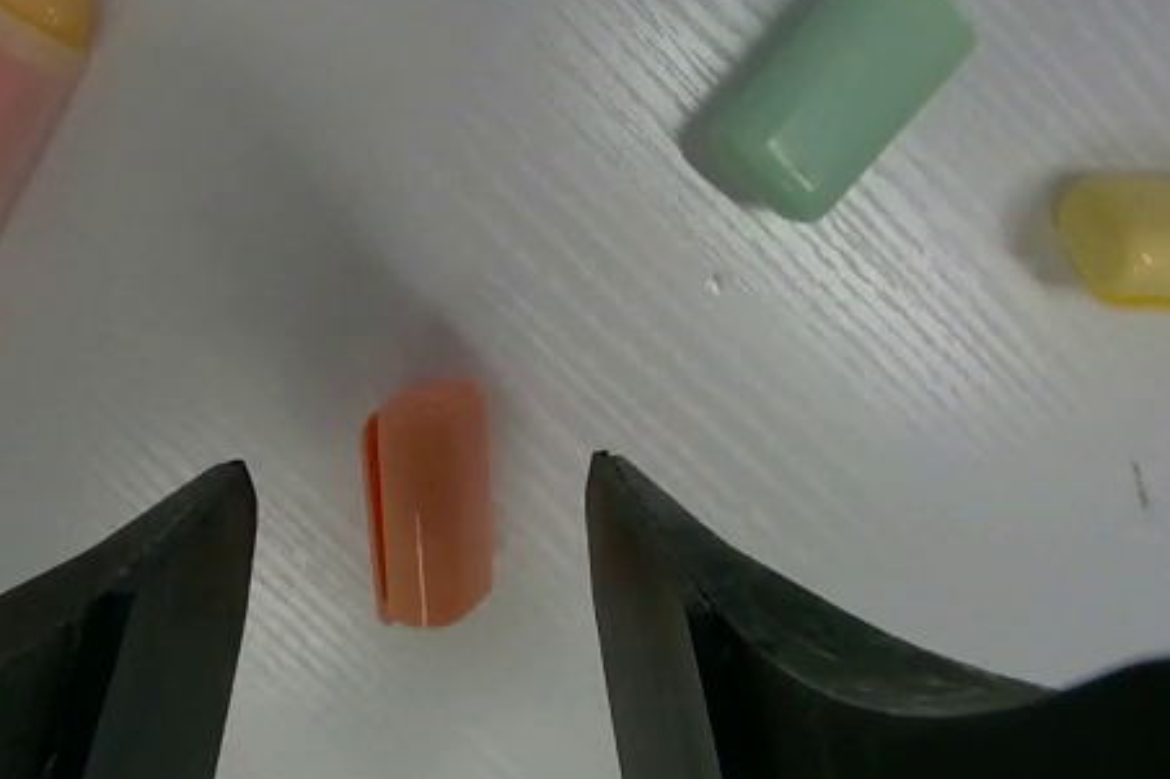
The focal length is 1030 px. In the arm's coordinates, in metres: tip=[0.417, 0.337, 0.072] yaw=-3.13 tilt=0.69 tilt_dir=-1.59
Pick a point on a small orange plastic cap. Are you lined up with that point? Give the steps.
Small orange plastic cap: at (423, 498)
Going straight down, the gripper lands at: (421, 435)
Offset right in the image ≈ 0.000 m
Offset up in the image ≈ -0.010 m
Image right, in the arm's axes = (cos(yaw), sin(yaw)) = (cos(-3.13), sin(-3.13)) = (-1.000, -0.012)
Image up, in the arm's axes = (-sin(yaw), cos(yaw)) = (0.012, -1.000)
Move = offset right × image right + offset up × image up = 0.000 × (-1.000, -0.012) + (-0.010) × (0.012, -1.000) = (0.000, 0.010) m
Goal = tip + move = (0.417, 0.337) + (0.000, 0.010) = (0.417, 0.347) m
Distance to move = √(0.000² + 0.010²) = 0.010 m
Lined up (within 0.02 m)? 0.010 < 0.02, so yes
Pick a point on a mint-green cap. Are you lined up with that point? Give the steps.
Mint-green cap: at (834, 84)
Going straight down, the gripper lands at: (421, 435)
Offset right in the image ≈ 0.066 m
Offset up in the image ≈ 0.056 m
Image right, in the arm's axes = (cos(yaw), sin(yaw)) = (cos(-3.13), sin(-3.13)) = (-1.000, -0.012)
Image up, in the arm's axes = (-sin(yaw), cos(yaw)) = (0.012, -1.000)
Move = offset right × image right + offset up × image up = 0.066 × (-1.000, -0.012) + 0.056 × (0.012, -1.000) = (-0.065, -0.057) m
Goal = tip + move = (0.417, 0.337) + (-0.065, -0.057) = (0.352, 0.280) m
Distance to move = √((-0.065)² + (-0.057)²) = 0.086 m
Lined up (within 0.02 m)? 0.086 ≥ 0.02, so no
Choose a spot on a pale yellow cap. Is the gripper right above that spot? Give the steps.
Pale yellow cap: at (1168, 234)
Going straight down, the gripper lands at: (421, 435)
Offset right in the image ≈ 0.122 m
Offset up in the image ≈ 0.033 m
Image right, in the arm's axes = (cos(yaw), sin(yaw)) = (cos(-3.13), sin(-3.13)) = (-1.000, -0.012)
Image up, in the arm's axes = (-sin(yaw), cos(yaw)) = (0.012, -1.000)
Move = offset right × image right + offset up × image up = 0.122 × (-1.000, -0.012) + 0.033 × (0.012, -1.000) = (-0.122, -0.034) m
Goal = tip + move = (0.417, 0.337) + (-0.122, -0.034) = (0.295, 0.303) m
Distance to move = √((-0.122)² + (-0.034)²) = 0.127 m
Lined up (within 0.02 m)? 0.127 ≥ 0.02, so no
